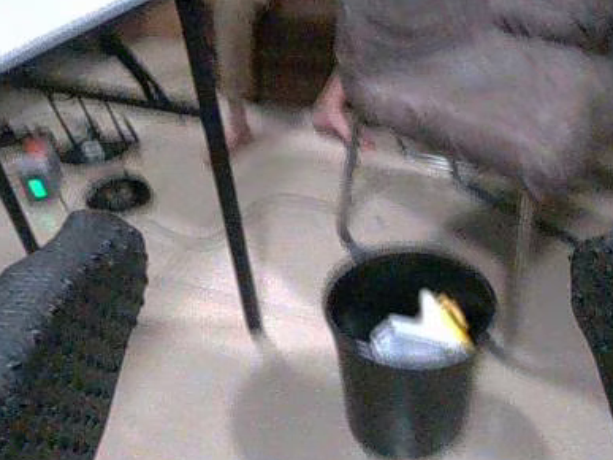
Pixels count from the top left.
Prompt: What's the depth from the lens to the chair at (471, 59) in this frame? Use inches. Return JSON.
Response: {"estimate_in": 46.2}

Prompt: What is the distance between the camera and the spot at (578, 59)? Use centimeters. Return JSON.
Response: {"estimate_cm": 111.6}

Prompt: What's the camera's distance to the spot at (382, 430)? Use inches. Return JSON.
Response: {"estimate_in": 37.2}

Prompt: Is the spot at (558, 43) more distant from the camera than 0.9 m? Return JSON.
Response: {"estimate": true}

